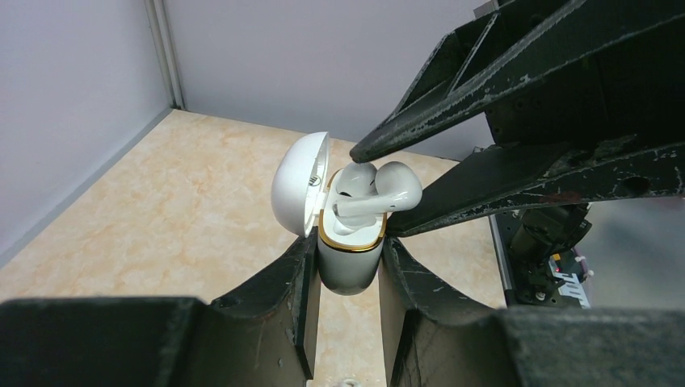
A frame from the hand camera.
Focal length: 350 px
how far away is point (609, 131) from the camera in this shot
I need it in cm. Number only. 12
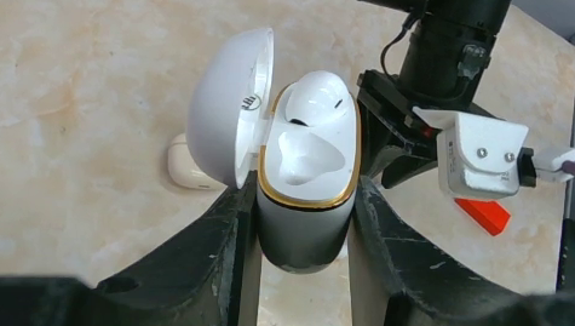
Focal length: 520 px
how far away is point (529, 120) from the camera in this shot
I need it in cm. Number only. 61
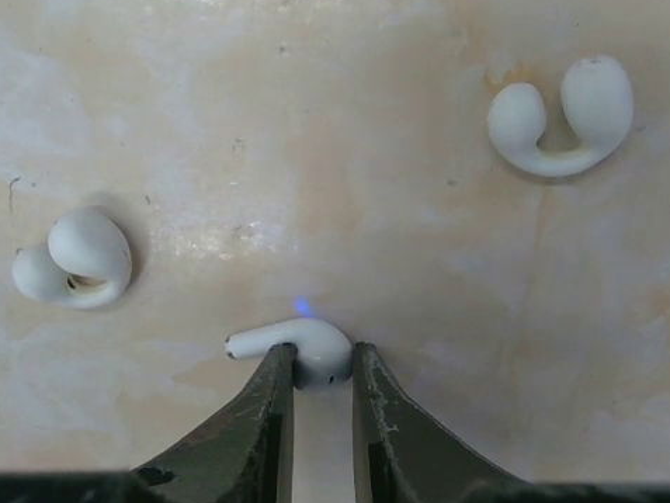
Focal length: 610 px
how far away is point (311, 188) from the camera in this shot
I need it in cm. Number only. 14
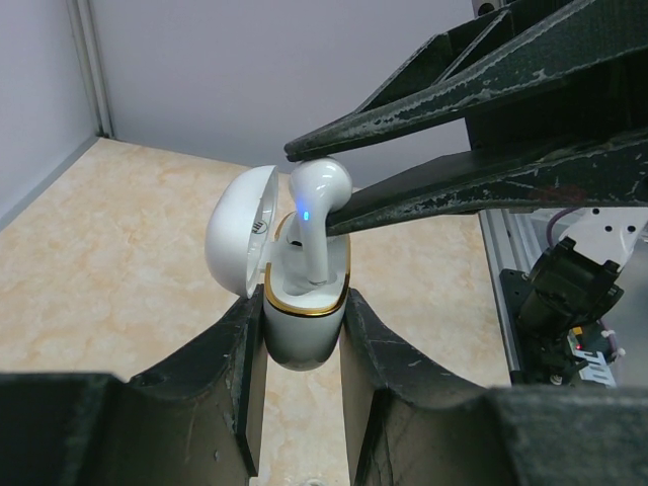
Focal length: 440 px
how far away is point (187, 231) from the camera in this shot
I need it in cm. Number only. 65
